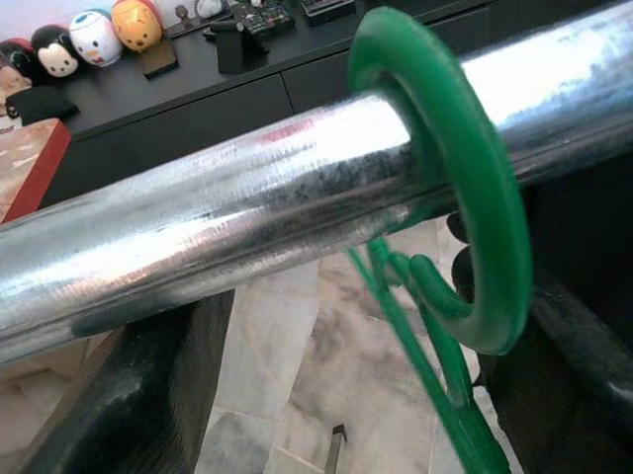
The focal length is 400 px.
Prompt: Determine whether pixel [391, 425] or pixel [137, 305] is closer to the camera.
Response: pixel [137, 305]

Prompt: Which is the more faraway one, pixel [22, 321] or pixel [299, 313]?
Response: pixel [299, 313]

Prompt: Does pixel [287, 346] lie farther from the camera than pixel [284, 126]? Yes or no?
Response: yes

